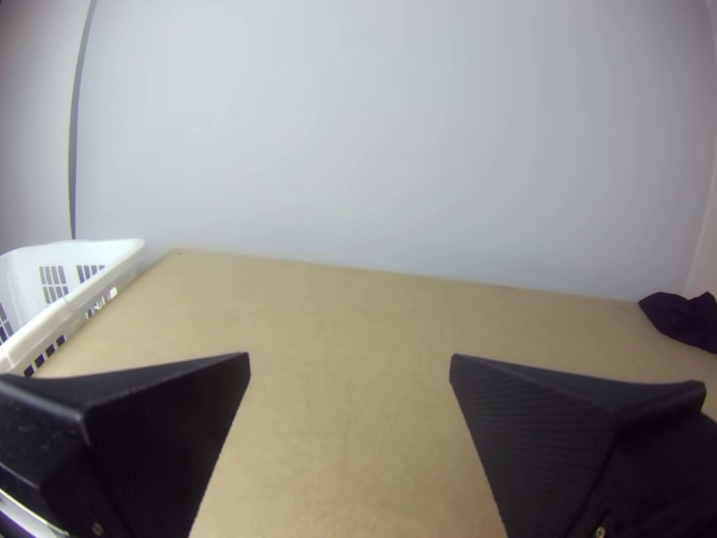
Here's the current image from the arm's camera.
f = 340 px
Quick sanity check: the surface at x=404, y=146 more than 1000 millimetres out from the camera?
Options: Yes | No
No
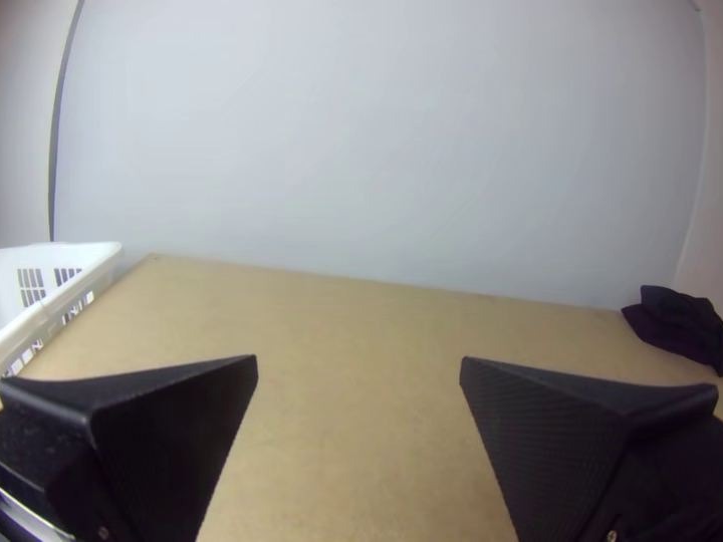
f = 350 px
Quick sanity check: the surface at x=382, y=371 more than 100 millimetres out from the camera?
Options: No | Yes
Yes
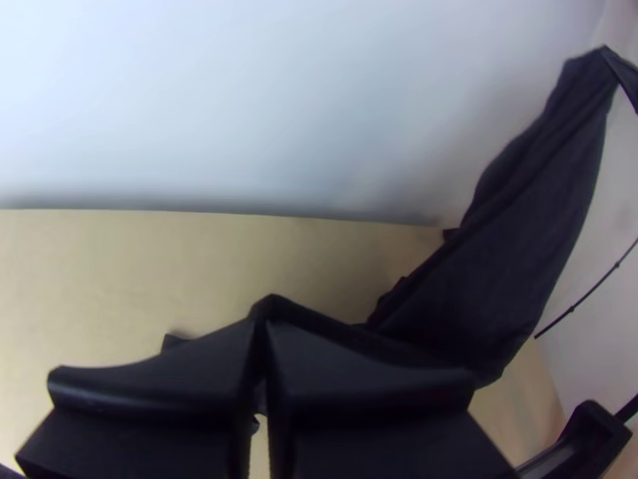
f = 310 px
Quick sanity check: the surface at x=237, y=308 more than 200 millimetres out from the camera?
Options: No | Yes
Yes
